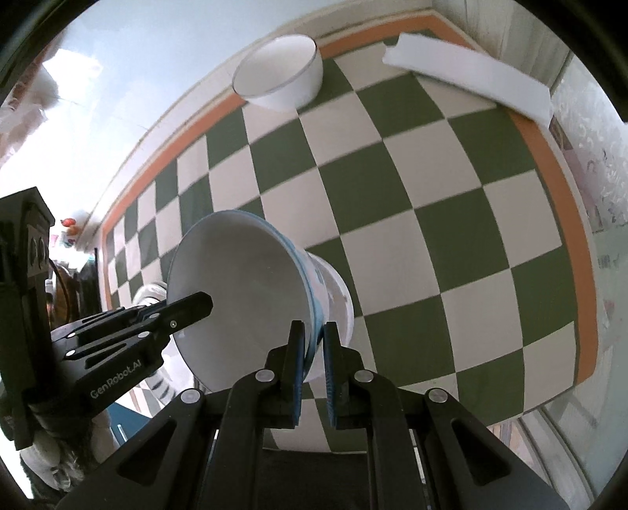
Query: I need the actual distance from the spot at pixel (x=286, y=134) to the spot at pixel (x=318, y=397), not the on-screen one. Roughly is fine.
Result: 0.30 metres
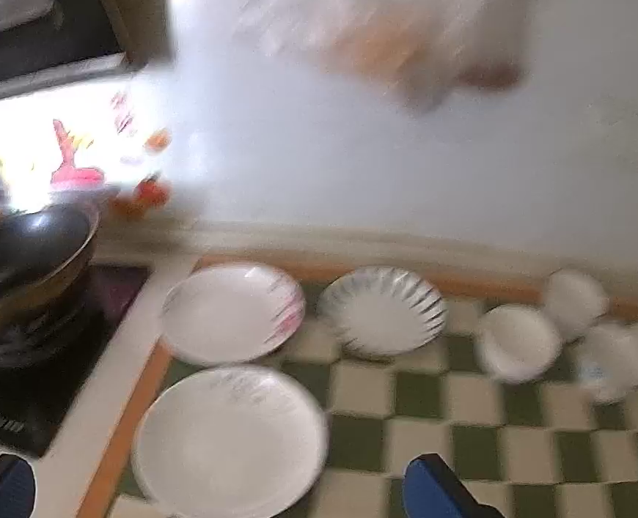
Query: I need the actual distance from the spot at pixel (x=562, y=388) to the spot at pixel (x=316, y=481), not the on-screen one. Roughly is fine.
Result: 0.39 metres
